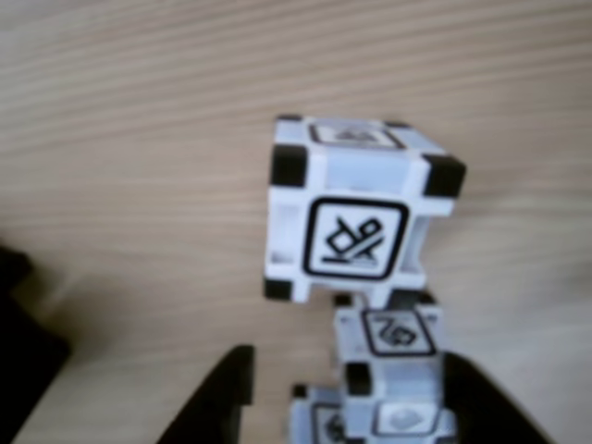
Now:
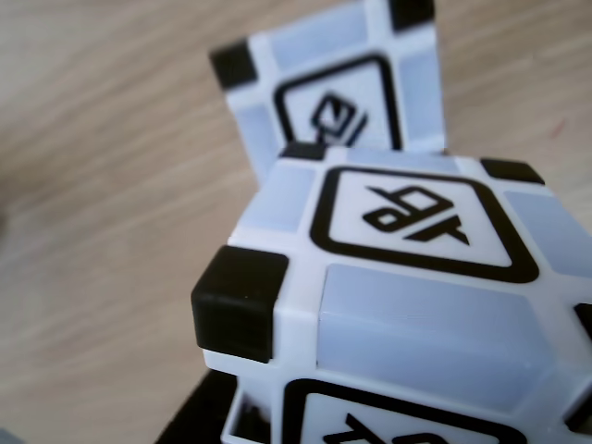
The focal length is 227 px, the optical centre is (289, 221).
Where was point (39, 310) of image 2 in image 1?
out of view
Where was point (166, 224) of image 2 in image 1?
[68, 37]
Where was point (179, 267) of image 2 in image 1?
[74, 110]
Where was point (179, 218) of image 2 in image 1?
[88, 35]
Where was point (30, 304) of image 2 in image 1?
out of view
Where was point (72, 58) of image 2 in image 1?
out of view
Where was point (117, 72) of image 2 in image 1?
out of view
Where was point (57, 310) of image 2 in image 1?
out of view
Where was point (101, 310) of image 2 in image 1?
out of view
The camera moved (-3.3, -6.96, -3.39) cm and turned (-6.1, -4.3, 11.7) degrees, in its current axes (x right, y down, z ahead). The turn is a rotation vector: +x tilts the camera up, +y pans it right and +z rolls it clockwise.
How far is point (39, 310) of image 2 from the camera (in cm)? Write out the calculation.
Match in image 1: out of view, so can't triangulate
Depth ≈ 13.5 cm
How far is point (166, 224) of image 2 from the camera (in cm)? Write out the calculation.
Match in image 1: (68, 37)
Lens distortion: too large to triangulate
Depth ≈ 12.7 cm
